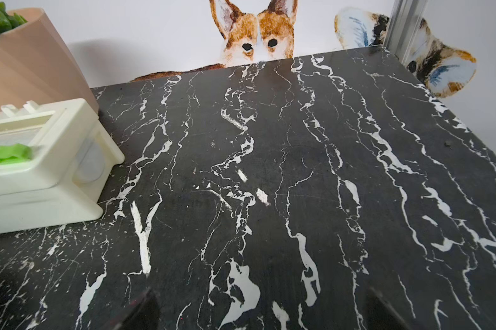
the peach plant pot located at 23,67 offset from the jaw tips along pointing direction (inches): 7.5
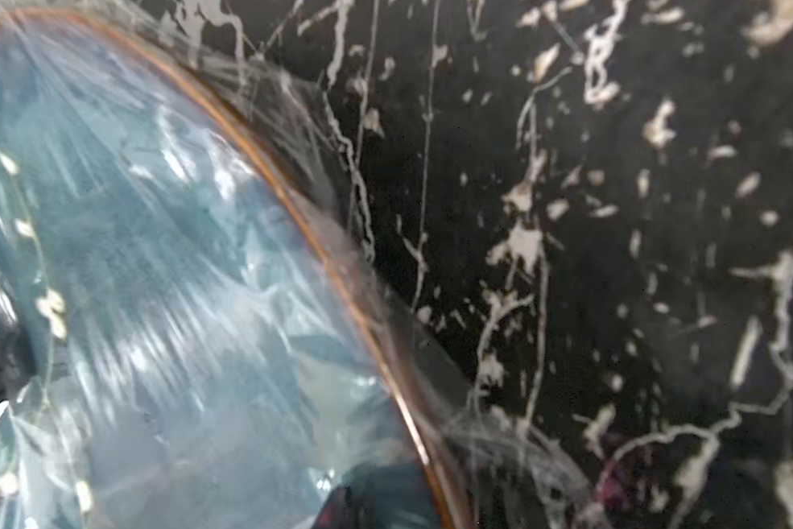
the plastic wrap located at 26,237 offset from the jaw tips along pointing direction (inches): 2.3
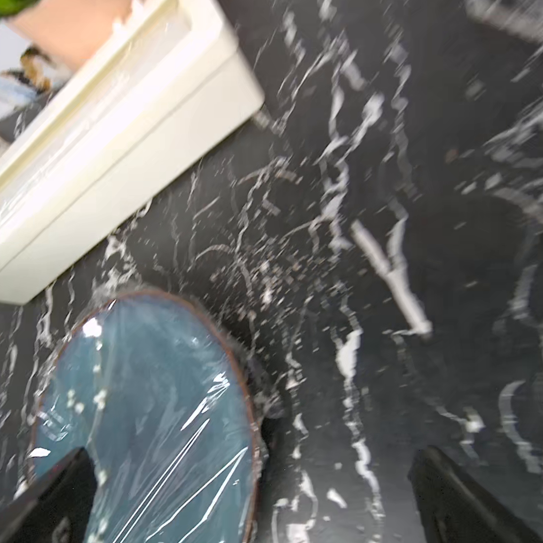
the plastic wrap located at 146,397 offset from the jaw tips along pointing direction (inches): 5.1
